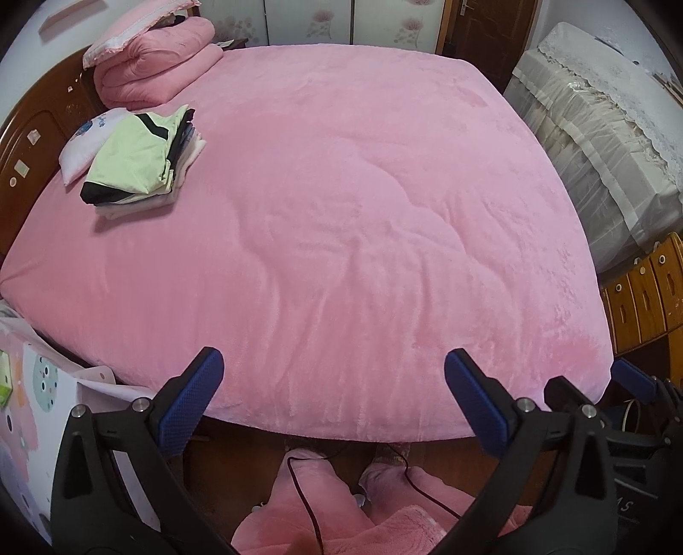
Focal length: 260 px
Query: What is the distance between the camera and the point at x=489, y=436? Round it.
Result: 7 centimeters
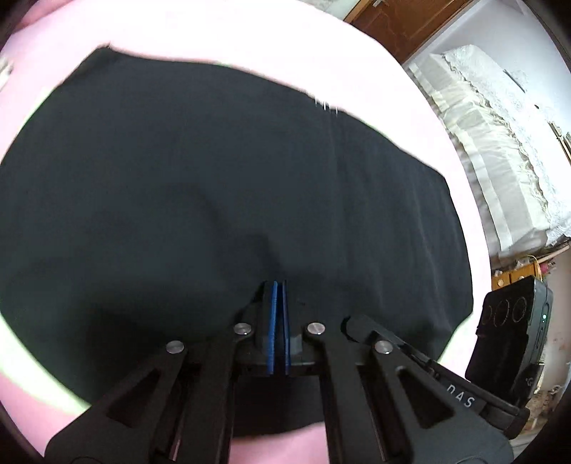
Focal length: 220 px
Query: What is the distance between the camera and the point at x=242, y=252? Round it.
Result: 11 centimeters
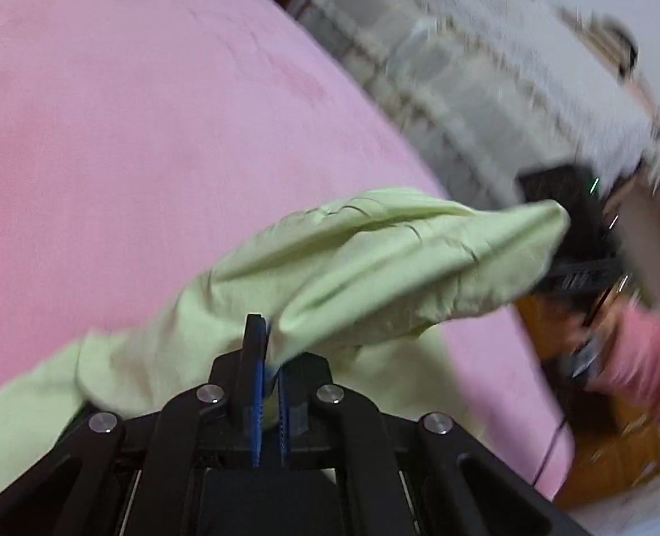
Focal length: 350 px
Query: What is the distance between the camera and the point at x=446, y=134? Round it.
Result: 134 centimeters
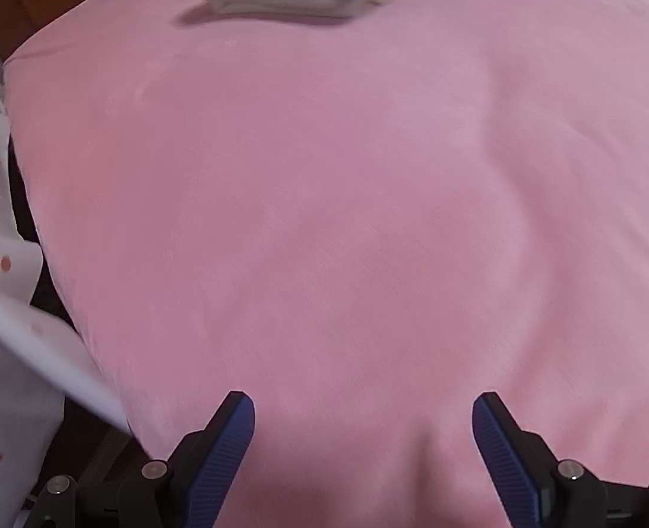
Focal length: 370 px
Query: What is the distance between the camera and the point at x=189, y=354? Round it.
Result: 22 centimeters
